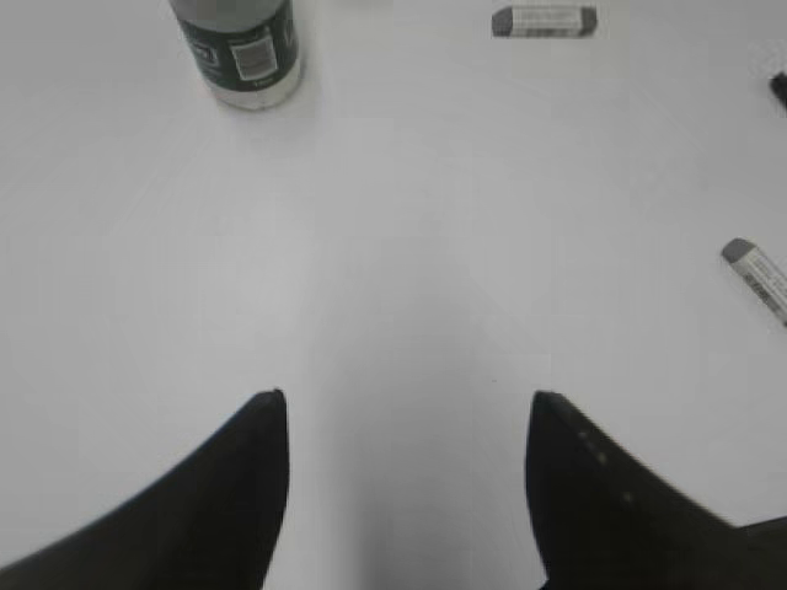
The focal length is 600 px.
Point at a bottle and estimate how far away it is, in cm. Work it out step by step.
Pixel: (241, 39)
Opposite edges: (194, 54), (299, 54)
Size in the image = 299 - 194 = 105 px
Real size ~ 5.7 cm
Depth = focal length * real size / size in the image = 600 * 5.7 / 105 = 32.6 cm
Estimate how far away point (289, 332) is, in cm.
33.6
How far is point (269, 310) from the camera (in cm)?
33.8
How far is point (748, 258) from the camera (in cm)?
35.4
